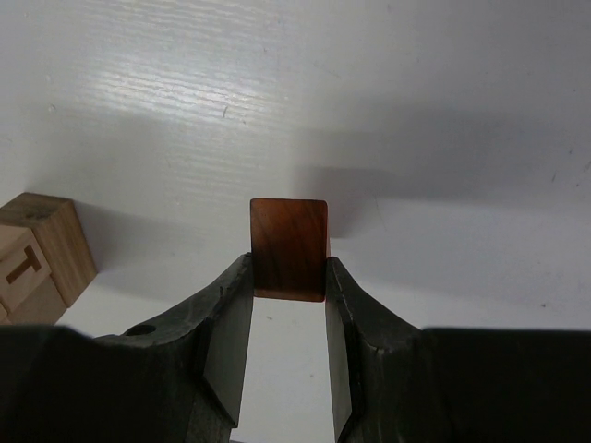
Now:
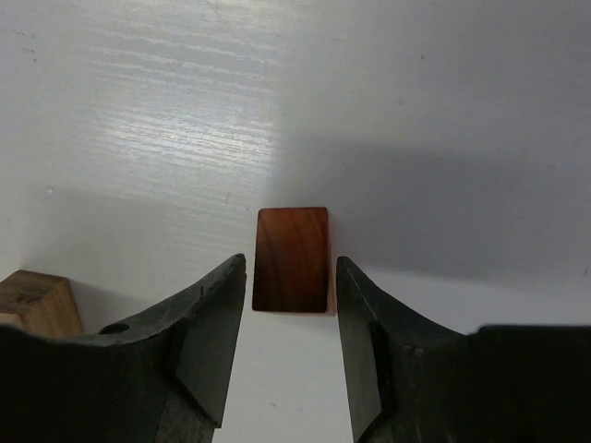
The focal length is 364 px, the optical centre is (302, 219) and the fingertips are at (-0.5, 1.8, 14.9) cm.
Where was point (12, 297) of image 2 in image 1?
[21, 214]
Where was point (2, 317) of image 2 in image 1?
[13, 231]
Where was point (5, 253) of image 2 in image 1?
[8, 174]
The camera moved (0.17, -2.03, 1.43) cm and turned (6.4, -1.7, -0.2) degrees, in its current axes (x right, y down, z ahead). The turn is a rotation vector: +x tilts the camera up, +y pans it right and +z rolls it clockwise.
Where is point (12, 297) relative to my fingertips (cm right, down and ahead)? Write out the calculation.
Same point in image 1: (21, 214)
Lens distortion: small
Corrected for the turn = (21, 214) rotated by (-6.4, 1.7, 0.2) degrees = (37, 253)
Parallax in y = 253 − 297 = -44 px
Pixels from centre = 253 − 219 = 34 px
Depth = (focal length × move down − pixels from centre × move ahead) / parallax = (364 × (-2.03) − 34 × 1.43) / (-44) = (-738.92 − 48.62) / (-44) = -787.54 / (-44) = 17.9 cm
Right of the camera ≈ -14.5 cm
Down from the camera ≈ 3.9 cm
Offset = (right, down, depth) − fingertips = (-14.5, 3.9, 17.9) − (-0.5, 1.8, 14.9) = (-14.0, 2.1, 3.0) cm
Between the fingers? no
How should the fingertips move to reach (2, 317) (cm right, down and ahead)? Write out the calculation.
Same point in image 1: (13, 231)
Lens distortion: small
Corrected for the turn = (13, 231) rotated by (-6.4, 1.7, 0.2) degrees = (27, 270)
Parallax in y = 270 − 317 = -47 px
Pixels from centre = 270 − 219 = 51 px
Depth = (focal length × move down − pixels from centre × move ahead) / parallax = (364 × (-2.03) − 51 × 1.43) / (-47) = (-738.92 − 72.93) / (-47) = -811.85 / (-47) = 17.3 cm
Right of the camera ≈ -14.5 cm
Down from the camera ≈ 4.7 cm
Offset = (right, down, depth) − fingertips = (-14.5, 4.7, 17.3) − (-0.5, 1.8, 14.9) = (-14.0, 2.9, 2.4) cm
Between the fingers? no
